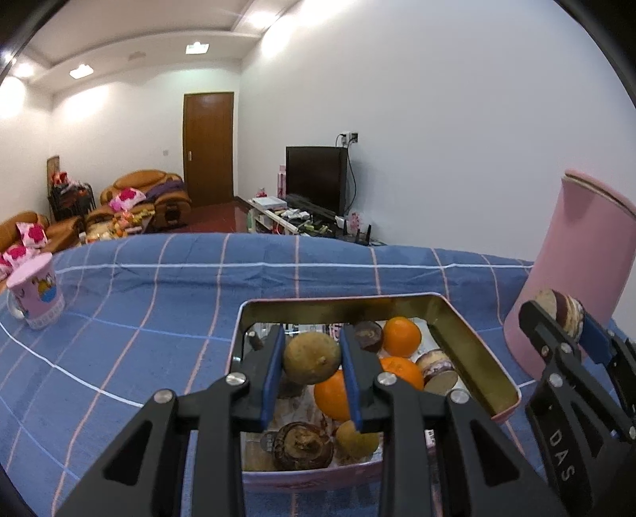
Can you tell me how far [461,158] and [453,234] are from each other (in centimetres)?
36.3

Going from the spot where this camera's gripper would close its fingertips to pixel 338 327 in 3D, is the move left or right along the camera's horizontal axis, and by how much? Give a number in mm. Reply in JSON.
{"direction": "right", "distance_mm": 28}

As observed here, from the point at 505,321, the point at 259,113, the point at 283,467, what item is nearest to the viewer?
the point at 283,467

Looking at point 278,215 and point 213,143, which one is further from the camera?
point 213,143

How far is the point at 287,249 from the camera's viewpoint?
0.933 feet

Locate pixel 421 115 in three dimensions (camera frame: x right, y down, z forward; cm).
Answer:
(56.8, -80.2, 96.7)

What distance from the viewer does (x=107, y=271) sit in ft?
0.883

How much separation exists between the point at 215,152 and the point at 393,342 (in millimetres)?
4461

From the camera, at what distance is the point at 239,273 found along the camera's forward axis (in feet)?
0.878

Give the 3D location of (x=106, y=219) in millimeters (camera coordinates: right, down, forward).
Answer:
(-2605, -670, 2240)

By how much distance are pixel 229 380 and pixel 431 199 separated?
1.250 meters

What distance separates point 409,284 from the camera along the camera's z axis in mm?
266

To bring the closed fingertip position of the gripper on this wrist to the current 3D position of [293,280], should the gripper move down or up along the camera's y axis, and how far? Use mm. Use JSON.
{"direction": "up", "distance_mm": 25}

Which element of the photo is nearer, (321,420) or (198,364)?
(321,420)

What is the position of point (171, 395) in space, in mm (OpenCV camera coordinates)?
(-44, 39, 61)

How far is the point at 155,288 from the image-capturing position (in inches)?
10.29

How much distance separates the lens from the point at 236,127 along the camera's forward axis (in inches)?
143.90

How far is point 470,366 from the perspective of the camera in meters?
0.176

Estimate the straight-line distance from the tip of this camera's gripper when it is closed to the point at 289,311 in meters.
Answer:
0.097

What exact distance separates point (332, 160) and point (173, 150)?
3.316 m

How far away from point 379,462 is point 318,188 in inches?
67.93

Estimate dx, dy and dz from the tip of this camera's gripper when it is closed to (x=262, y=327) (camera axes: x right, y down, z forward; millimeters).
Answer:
(-45, 19, 95)

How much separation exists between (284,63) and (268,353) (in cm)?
296.0

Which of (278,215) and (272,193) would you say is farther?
(272,193)

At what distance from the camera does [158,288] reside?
26.1 cm

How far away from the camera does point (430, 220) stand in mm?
1111

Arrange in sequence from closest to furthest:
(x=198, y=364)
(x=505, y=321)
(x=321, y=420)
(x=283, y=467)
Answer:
1. (x=283, y=467)
2. (x=321, y=420)
3. (x=198, y=364)
4. (x=505, y=321)
